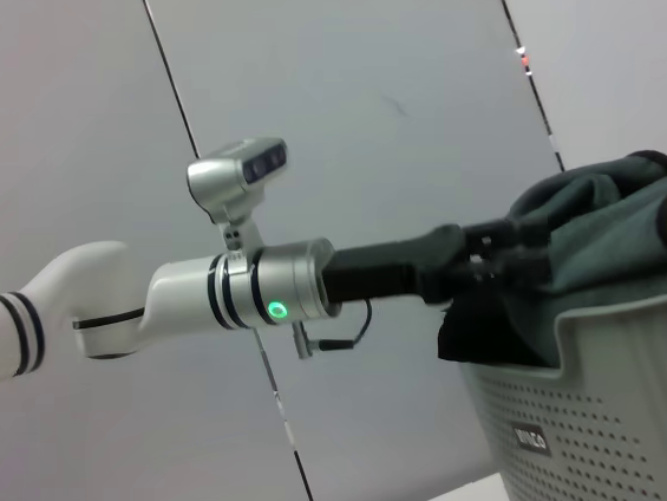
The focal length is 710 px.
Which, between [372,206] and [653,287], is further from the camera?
[372,206]

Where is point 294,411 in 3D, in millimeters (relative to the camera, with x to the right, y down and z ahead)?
(-41, 170, 757)

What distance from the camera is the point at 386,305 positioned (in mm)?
785

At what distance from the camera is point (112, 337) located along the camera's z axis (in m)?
0.500

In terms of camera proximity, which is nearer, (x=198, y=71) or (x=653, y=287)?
(x=653, y=287)

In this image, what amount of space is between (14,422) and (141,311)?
27.7 cm

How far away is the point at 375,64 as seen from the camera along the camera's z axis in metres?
0.813

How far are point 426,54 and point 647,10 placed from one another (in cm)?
24.6

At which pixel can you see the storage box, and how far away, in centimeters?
(605, 429), 42.5 centimeters

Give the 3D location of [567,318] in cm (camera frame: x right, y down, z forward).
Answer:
(13.5, 3.9, 41.6)

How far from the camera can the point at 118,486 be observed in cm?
70.3

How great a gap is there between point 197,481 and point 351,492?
16.0cm

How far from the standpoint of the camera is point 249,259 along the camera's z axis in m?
0.481

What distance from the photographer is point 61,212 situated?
71.8 cm

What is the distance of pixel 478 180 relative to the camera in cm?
81.6

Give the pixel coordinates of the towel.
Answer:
[605,222]

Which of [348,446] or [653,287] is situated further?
[348,446]

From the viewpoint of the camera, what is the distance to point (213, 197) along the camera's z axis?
46.4 cm

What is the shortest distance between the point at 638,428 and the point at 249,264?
25.3cm
